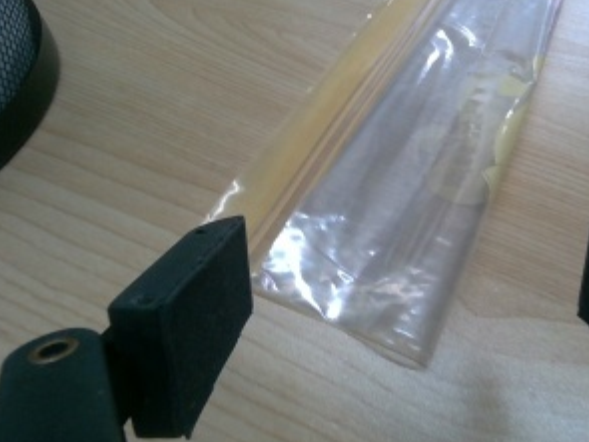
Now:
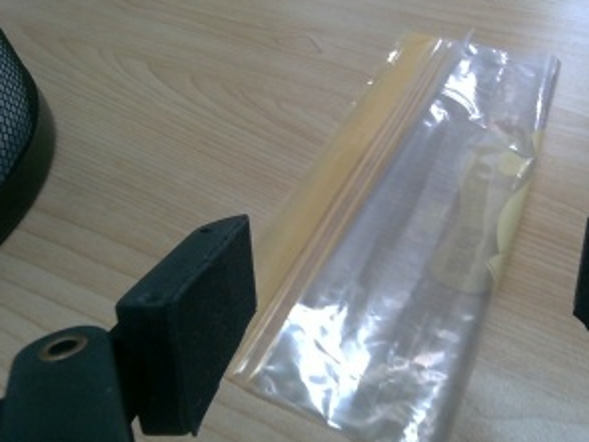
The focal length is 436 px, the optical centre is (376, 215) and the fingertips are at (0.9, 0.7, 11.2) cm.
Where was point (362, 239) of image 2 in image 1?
[361, 155]
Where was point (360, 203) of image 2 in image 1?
[358, 123]
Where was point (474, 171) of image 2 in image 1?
[473, 94]
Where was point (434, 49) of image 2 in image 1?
out of view
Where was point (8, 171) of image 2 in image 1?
[10, 92]
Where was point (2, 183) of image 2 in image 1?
[4, 104]
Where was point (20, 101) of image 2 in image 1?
[22, 25]
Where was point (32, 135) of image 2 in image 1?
[35, 60]
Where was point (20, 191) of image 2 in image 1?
[25, 112]
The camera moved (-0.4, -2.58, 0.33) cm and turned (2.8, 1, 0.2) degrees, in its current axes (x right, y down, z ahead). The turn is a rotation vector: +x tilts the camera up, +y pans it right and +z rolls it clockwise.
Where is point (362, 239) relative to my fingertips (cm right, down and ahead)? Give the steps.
Same point in image 1: (361, 155)
Lens distortion: small
With the camera's turn undone = (361, 155) rotated by (-2.8, -1, -0.2) degrees = (353, 177)
Parallax in y = 177 − 239 = -62 px
Pixels from centre = 177 − 215 = -38 px
Depth = (focal length × move down − pixels from centre × move ahead) / parallax = (436 × (-2.58) − (-38) × 0.33) / (-62) = (-1124.88 − (-12.54)) / (-62) = -1112.34 / (-62) = 17.9 cm
Right of the camera = (x − centre x) × depth / focal length = (362 − 376) × 17.9 / 436 = -0.6 cm
Down from the camera = (y − centre y) × depth / focal length = (239 − 215) × 17.9 / 436 = 1.0 cm
From the fingertips = (right, down, depth) − fingertips = (-0.6, 1.0, 17.9) − (0.9, 0.7, 11.2) = (-1.5, 0.3, 6.7) cm
Would the fingertips close on that exact spot? no
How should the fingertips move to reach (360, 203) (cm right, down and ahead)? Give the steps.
Same point in image 1: (358, 123)
Lens distortion: small
With the camera's turn undone = (358, 123) rotated by (-2.8, -1, -0.2) degrees = (350, 145)
Parallax in y = 145 − 203 = -58 px
Pixels from centre = 145 − 215 = -70 px
Depth = (focal length × move down − pixels from centre × move ahead) / parallax = (436 × (-2.58) − (-70) × 0.33) / (-58) = (-1124.88 − (-23.1)) / (-58) = -1101.78 / (-58) = 19.0 cm
Right of the camera = (x − centre x) × depth / focal length = (360 − 376) × 19.0 / 436 = -0.7 cm
Down from the camera = (y − centre y) × depth / focal length = (203 − 215) × 19.0 / 436 = -0.5 cm
From the fingertips = (right, down, depth) − fingertips = (-0.7, -0.5, 19.0) − (0.9, 0.7, 11.2) = (-1.6, -1.2, 7.8) cm
Would the fingertips close on that exact spot? no
